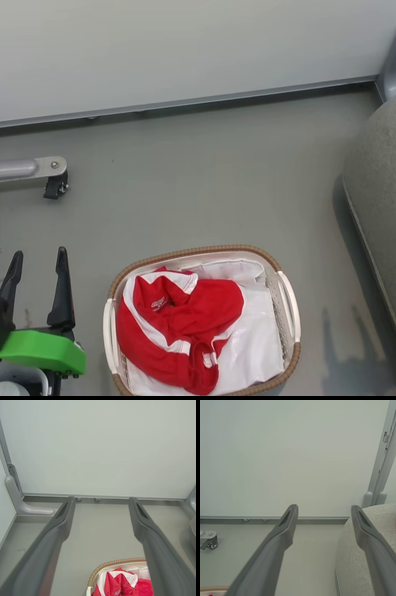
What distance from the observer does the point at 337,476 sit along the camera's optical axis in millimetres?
580

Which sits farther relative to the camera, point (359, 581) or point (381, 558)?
point (359, 581)

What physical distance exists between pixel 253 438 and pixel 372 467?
503 millimetres

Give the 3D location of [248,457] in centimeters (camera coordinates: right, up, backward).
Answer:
(-20.2, 16.5, -58.2)

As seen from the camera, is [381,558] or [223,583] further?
[223,583]

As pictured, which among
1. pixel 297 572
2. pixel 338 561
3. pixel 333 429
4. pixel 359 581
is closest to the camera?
pixel 359 581

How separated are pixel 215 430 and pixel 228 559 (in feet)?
1.76

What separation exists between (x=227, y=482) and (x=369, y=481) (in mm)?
652

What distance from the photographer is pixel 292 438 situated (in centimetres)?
51.8

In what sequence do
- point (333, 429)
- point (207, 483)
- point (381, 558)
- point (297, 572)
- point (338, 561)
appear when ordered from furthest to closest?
point (207, 483) → point (297, 572) → point (333, 429) → point (338, 561) → point (381, 558)

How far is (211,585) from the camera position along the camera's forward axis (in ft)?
1.82

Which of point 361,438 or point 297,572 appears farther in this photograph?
point 297,572

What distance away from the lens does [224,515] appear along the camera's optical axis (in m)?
0.77

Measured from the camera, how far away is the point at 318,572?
0.54 m

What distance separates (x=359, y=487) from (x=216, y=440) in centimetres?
63.0

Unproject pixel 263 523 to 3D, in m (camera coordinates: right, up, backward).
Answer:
(-0.198, -0.152, -0.819)

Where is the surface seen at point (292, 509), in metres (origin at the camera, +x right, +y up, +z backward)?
(-0.004, -0.009, -0.104)

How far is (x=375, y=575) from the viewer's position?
5.9 centimetres

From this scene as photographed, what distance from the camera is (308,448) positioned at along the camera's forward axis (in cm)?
53.1

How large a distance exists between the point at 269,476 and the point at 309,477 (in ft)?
0.58

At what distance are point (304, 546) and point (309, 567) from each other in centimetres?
10.5

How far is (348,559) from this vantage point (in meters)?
0.31

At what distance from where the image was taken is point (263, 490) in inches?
26.04
